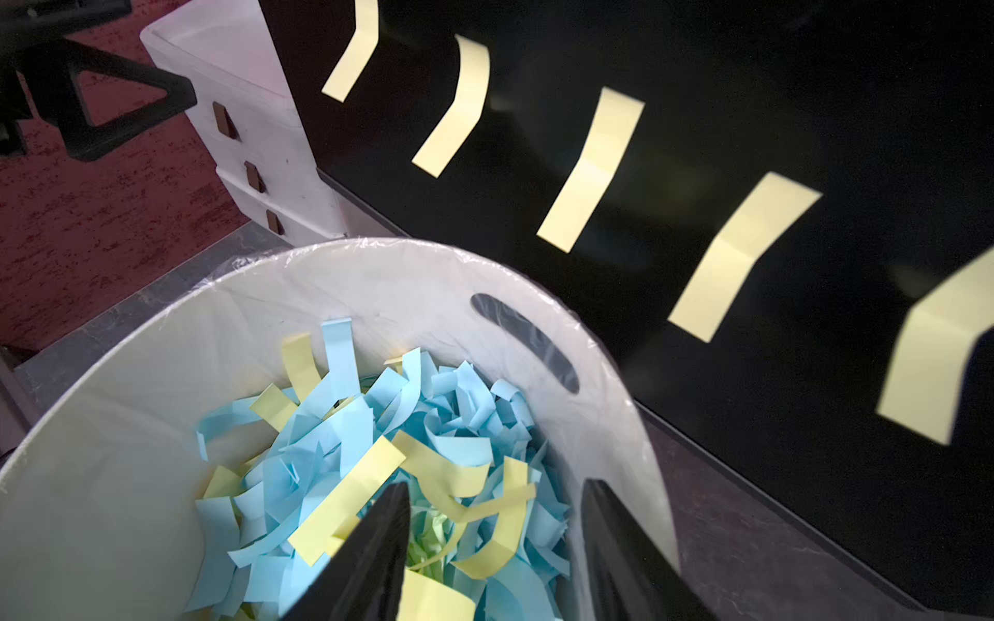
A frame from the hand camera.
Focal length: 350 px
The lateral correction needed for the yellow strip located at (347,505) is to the left.
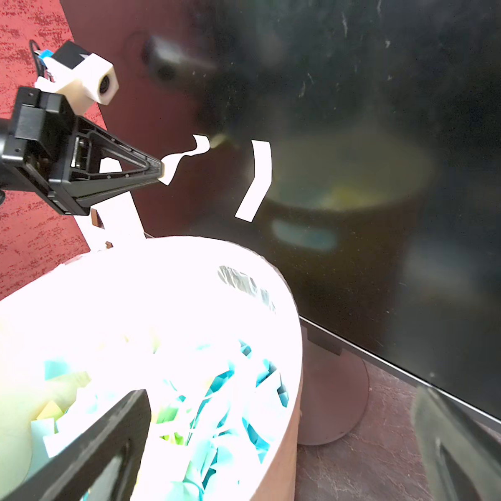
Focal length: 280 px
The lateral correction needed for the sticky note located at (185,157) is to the left.
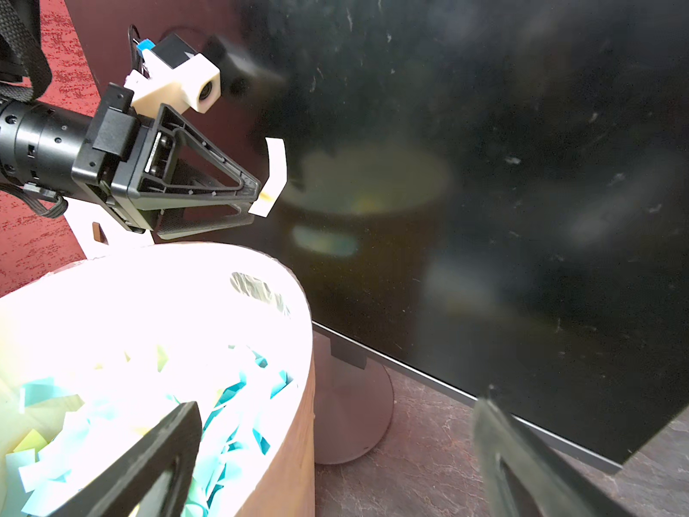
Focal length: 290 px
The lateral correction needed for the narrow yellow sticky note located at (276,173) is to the left.
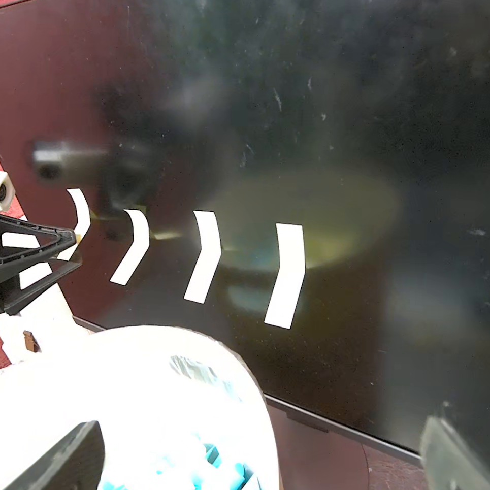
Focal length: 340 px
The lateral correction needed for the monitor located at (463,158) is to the right.
